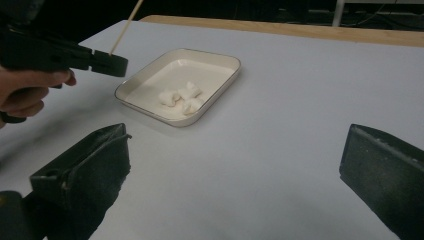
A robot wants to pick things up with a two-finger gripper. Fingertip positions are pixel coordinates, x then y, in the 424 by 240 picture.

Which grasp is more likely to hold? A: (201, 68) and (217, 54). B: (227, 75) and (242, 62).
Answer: A

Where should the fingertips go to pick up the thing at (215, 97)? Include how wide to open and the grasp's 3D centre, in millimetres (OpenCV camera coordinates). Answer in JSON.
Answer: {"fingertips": [[128, 120], [145, 103]], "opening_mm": 35, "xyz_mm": [-101, -10, 295]}

